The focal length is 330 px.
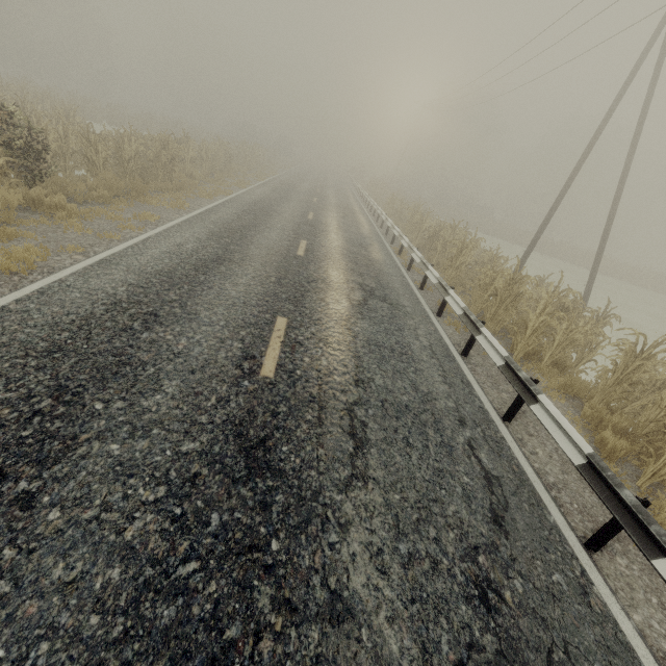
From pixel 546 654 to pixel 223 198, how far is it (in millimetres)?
15557

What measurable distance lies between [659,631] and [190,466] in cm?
466

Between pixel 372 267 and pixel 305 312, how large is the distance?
4.94 meters

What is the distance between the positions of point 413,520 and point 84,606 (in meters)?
2.55

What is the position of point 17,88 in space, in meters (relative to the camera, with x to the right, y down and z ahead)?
(-16.75, -12.94, 17.66)

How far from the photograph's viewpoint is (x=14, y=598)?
1973 millimetres

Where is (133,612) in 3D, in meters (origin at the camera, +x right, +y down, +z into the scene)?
(-1.23, 1.73, 2.06)

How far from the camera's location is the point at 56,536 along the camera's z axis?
229 centimetres

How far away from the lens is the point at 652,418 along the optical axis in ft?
18.8

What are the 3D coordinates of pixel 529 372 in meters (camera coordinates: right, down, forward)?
(4.47, 0.89, 7.58)

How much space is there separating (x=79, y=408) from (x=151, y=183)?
12.2 meters

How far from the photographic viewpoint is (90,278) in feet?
18.1

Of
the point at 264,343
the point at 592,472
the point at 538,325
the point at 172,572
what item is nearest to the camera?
the point at 172,572

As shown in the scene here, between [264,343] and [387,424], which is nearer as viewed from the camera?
[387,424]

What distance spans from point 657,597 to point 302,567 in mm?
3864

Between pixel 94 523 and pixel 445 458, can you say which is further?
pixel 445 458

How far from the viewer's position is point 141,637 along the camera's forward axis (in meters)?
1.97

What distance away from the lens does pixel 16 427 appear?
9.55 ft

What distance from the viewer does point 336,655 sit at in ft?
7.06

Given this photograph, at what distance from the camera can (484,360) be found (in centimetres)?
745

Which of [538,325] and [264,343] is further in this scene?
[538,325]

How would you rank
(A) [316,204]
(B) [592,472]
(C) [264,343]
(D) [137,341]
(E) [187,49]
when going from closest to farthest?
(B) [592,472], (D) [137,341], (C) [264,343], (A) [316,204], (E) [187,49]
